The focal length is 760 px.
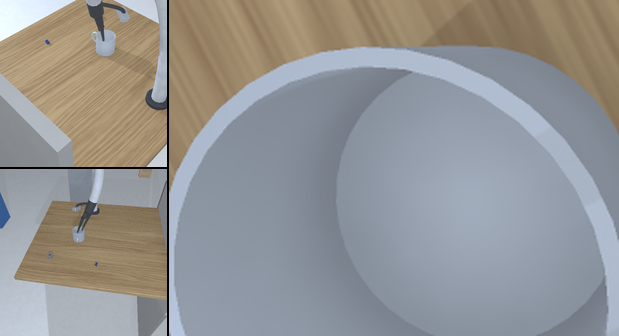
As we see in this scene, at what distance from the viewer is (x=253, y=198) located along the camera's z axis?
0.160 metres

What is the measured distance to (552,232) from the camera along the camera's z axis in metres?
0.188

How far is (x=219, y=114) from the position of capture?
0.129 metres

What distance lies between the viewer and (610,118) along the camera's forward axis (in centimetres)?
18.3

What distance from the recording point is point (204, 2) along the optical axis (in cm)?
21.3

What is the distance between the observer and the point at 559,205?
0.187m

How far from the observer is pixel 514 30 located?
18.8 cm

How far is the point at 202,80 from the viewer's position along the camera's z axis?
0.217m
